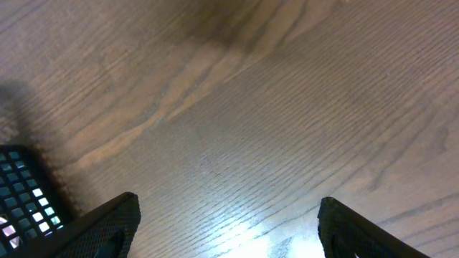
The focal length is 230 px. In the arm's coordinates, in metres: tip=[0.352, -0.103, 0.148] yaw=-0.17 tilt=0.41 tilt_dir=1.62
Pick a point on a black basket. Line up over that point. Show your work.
Black basket: pixel (34, 211)
Spot straight below the gripper: (241, 155)
Error right in the picture ≈ -0.213 m
Error up in the picture ≈ -0.058 m
Picture right, in the arm's axes = (cos(yaw), sin(yaw)) = (cos(-0.17), sin(-0.17)) = (0.986, -0.169)
Picture up, in the arm's axes = (-sin(yaw), cos(yaw)) = (0.169, 0.986)
Move = error right × picture right + error up × picture up = -0.213 × (0.986, -0.169) + (-0.058) × (0.169, 0.986) = (-0.220, -0.021) m
Target = tip + move = (0.352, -0.103) + (-0.220, -0.021) = (0.132, -0.124) m
Distance to move = √((-0.220)² + (-0.021)²) = 0.221 m
Lined up to begin with (within 0.02 m)? 0.221 ≥ 0.02, so no
